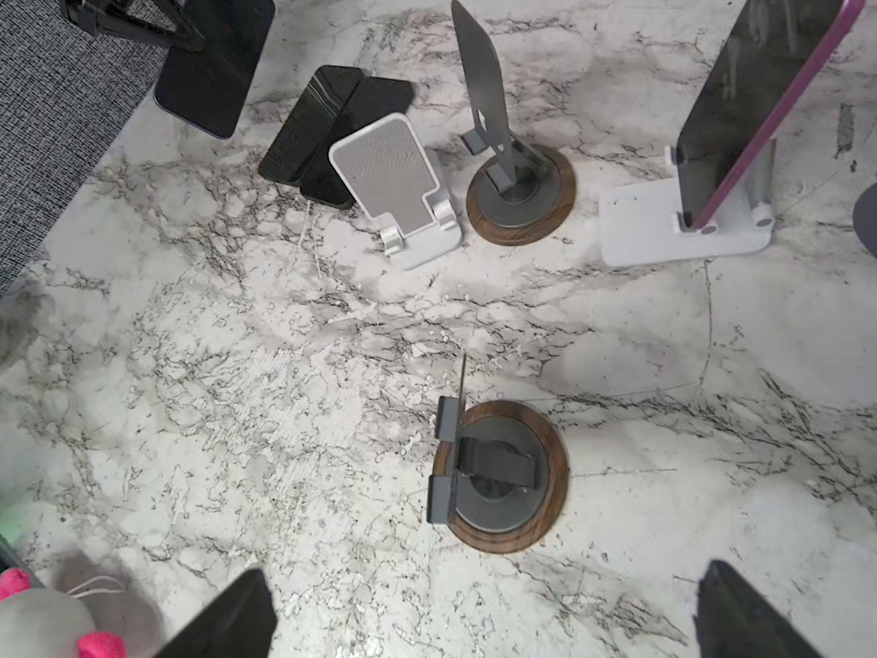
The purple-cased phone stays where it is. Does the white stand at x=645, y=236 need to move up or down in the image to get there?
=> up
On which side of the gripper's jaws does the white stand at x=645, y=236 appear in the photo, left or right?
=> right
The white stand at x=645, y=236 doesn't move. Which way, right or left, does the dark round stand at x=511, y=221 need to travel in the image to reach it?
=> right
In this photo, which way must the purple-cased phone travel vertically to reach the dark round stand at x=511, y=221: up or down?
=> down
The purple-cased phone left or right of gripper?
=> right
